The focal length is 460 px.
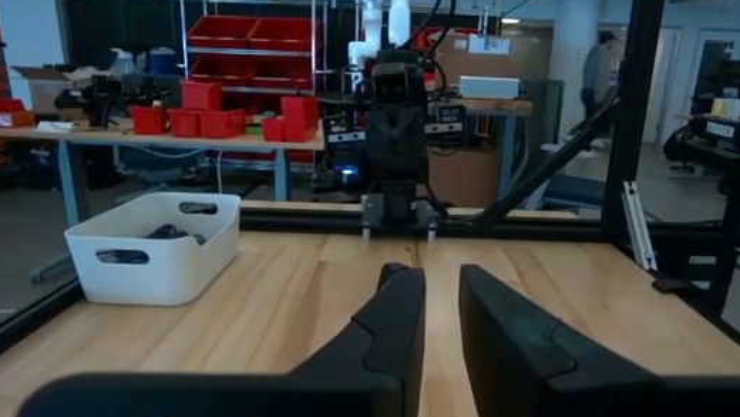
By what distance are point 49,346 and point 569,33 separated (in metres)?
5.08

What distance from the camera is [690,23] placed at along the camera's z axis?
178.29 inches

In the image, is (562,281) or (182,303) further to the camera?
(562,281)

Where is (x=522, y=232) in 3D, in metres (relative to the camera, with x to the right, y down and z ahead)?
(0.260, 0.041, 0.764)

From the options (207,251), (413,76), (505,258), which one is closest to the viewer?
(207,251)

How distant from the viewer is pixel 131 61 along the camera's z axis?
3.83 metres

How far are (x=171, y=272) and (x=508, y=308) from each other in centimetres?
50.4

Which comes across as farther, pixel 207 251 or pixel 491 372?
pixel 207 251

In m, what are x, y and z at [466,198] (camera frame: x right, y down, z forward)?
(0.515, -0.053, 2.432)

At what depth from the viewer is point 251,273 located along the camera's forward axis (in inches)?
24.42

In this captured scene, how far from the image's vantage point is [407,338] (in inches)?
2.72

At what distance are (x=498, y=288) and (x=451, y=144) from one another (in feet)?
1.77

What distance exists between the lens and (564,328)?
0.234ft

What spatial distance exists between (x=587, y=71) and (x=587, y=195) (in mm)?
2649

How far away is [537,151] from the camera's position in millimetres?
2438

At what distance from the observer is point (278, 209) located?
2.793 feet

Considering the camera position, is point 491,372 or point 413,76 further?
point 413,76

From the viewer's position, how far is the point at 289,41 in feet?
13.39

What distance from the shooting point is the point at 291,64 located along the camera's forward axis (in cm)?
415.3

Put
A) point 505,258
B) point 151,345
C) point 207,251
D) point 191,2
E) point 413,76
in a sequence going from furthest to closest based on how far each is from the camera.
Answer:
point 191,2
point 505,258
point 413,76
point 207,251
point 151,345

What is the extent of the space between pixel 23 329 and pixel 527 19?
4986mm

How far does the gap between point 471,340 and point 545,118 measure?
111.38 inches

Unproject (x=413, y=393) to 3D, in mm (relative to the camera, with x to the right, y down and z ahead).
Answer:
(7, 29, 72)
